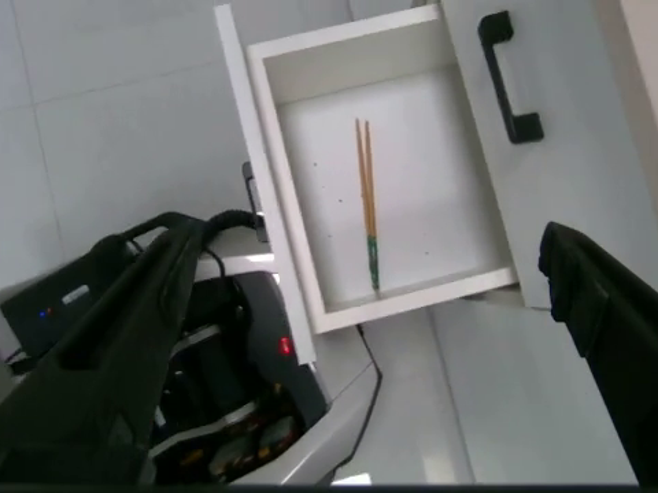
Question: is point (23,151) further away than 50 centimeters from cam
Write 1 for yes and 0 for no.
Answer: 1

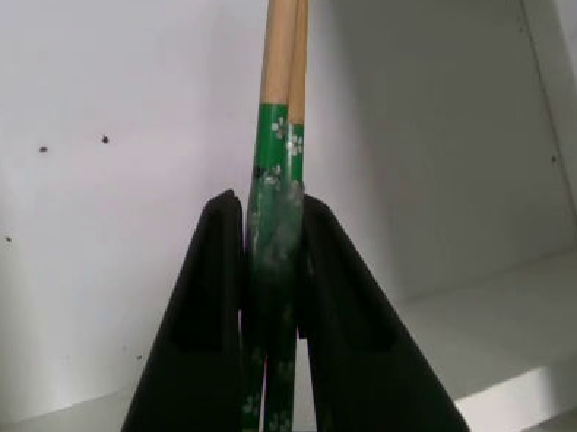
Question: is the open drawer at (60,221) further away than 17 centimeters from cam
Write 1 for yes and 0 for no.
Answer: 1

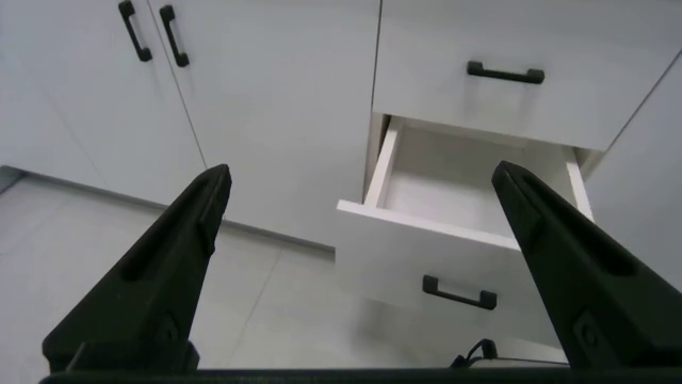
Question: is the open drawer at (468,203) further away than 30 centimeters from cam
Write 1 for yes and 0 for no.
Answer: 1

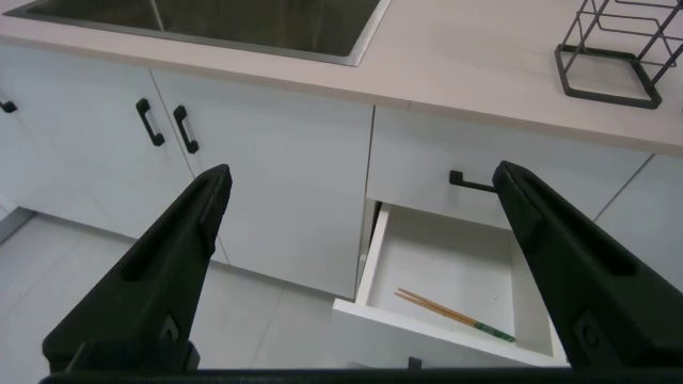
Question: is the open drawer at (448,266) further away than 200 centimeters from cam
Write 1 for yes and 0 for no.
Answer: 0

